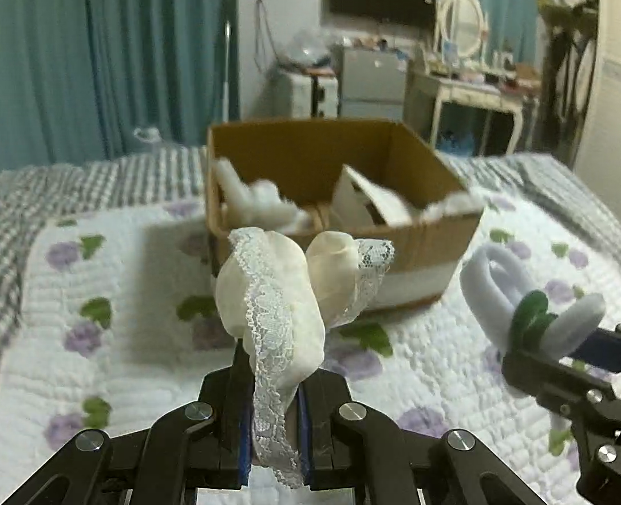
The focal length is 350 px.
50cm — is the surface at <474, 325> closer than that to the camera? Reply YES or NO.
YES
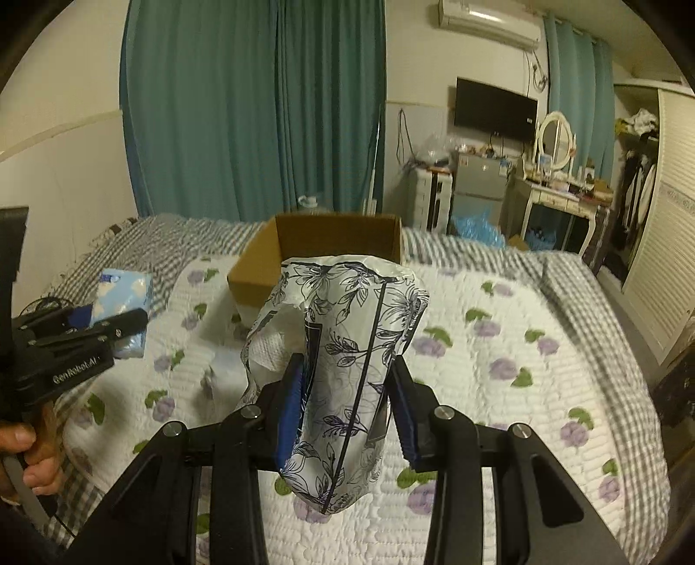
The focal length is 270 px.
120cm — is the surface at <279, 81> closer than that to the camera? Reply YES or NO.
NO
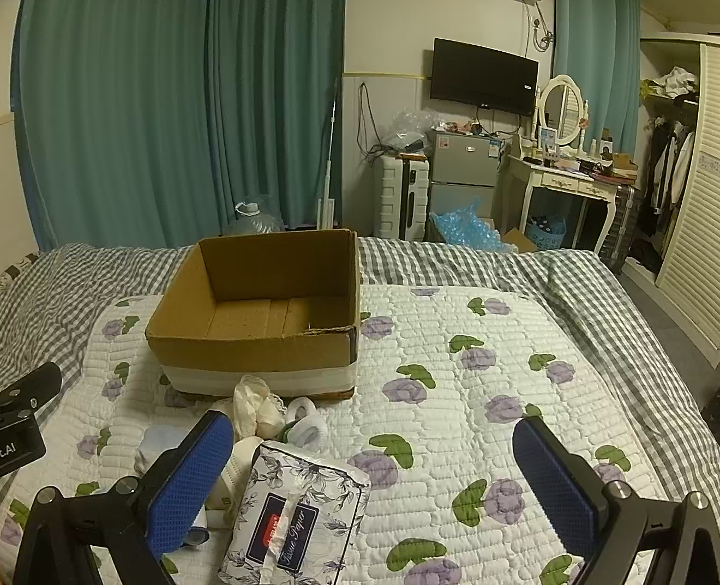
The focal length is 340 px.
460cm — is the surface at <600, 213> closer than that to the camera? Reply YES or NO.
YES
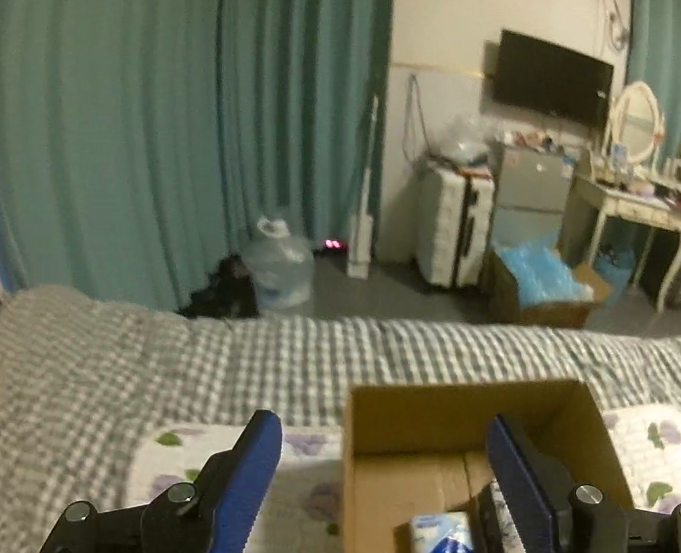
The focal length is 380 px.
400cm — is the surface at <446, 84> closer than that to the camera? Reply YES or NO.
YES
